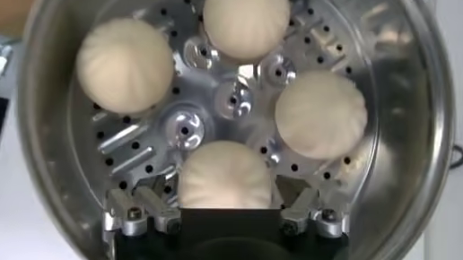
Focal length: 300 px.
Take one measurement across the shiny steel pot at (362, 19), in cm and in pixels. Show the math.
Physical size ≈ 27.9 cm
Edges: (18, 109), (453, 109)
Apparent size = 453 - 18 = 435 px
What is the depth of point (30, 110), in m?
0.176
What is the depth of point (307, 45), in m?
0.284
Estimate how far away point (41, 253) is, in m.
0.363
